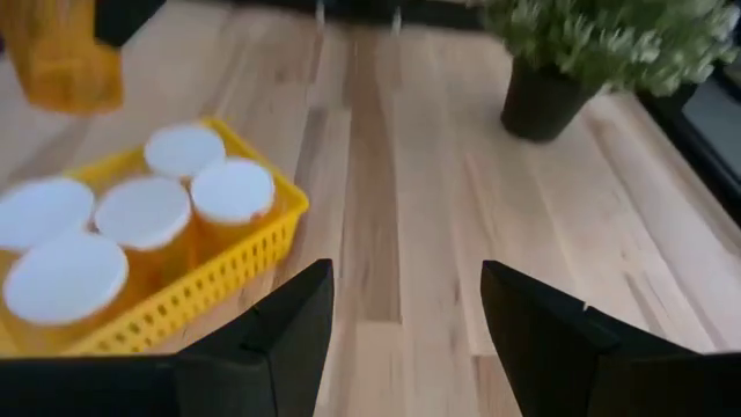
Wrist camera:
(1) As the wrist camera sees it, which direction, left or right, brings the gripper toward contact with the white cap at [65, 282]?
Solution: left
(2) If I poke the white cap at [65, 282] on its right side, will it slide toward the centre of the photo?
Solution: no
